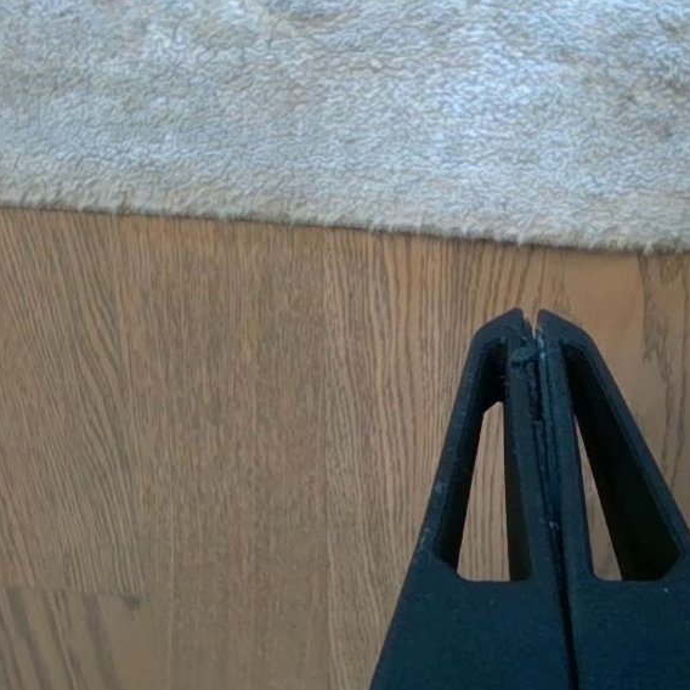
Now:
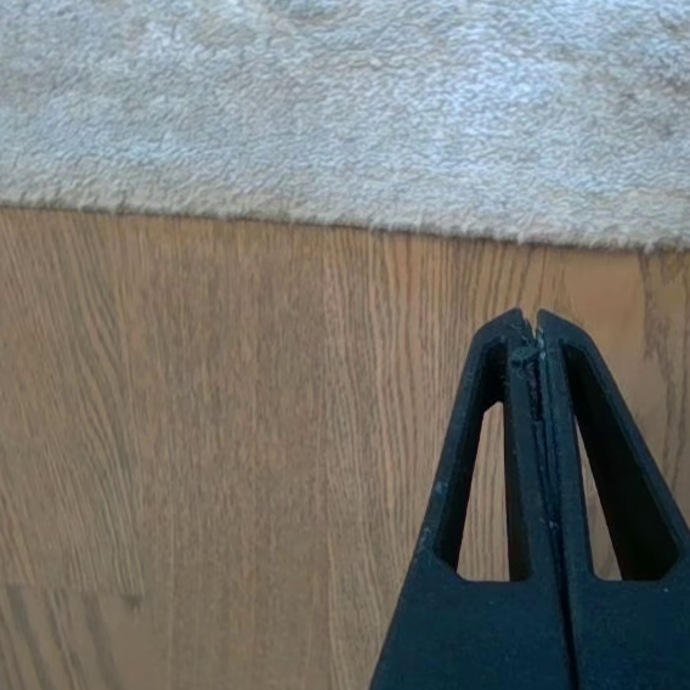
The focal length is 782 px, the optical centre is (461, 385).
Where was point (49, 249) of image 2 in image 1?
[49, 250]
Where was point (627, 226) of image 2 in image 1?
[626, 227]
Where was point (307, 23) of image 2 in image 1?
[308, 25]
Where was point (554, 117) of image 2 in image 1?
[554, 118]
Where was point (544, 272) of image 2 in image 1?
[544, 273]
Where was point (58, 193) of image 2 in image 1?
[59, 194]
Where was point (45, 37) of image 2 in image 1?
[46, 38]
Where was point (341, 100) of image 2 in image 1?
[342, 101]
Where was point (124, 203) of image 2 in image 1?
[125, 204]
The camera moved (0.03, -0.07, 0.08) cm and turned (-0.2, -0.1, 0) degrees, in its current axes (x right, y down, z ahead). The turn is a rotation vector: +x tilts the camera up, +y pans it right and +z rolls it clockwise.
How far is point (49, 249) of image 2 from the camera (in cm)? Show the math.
Match in image 1: (49, 250)
Lens distortion: small
Corrected for the turn = (49, 250) rotated by (0.2, 0.1, 0) degrees = (50, 247)
Parallax in y = 247 - 249 = -2 px, too small to triangulate
Depth by eye ≈ 46.5 cm
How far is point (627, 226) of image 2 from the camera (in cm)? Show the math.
Match in image 1: (626, 227)
Lens distortion: small
Corrected for the turn = (626, 227) rotated by (0.2, 0.1, 0) degrees = (628, 224)
Parallax in y = 224 - 226 = -2 px, too small to triangulate
Depth by eye ≈ 41.8 cm
